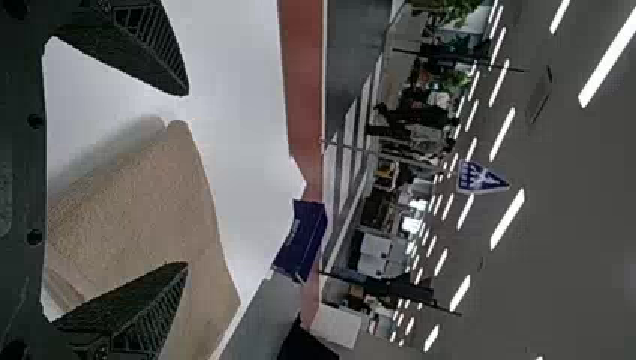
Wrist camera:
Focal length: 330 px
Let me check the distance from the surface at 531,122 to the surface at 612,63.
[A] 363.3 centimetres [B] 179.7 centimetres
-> [B]
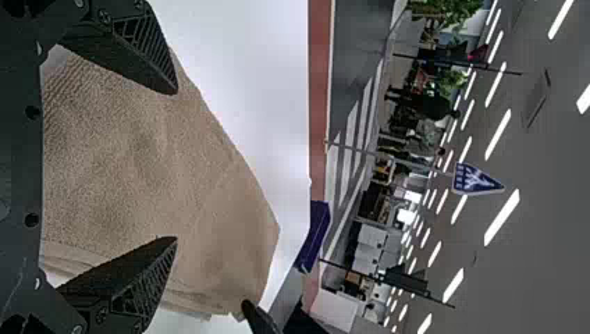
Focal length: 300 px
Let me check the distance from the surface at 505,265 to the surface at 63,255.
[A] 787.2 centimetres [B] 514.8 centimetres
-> [B]
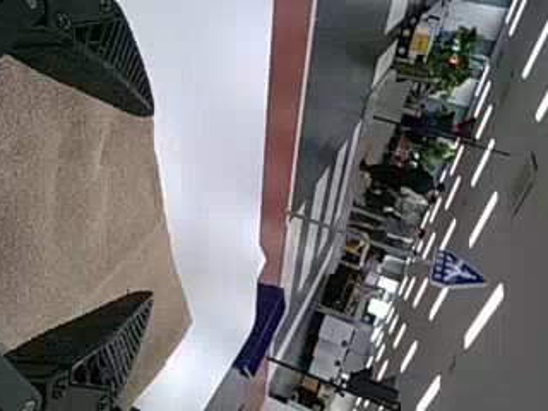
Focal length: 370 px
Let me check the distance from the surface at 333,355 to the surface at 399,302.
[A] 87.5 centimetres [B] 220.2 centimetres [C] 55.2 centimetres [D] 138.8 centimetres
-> [B]
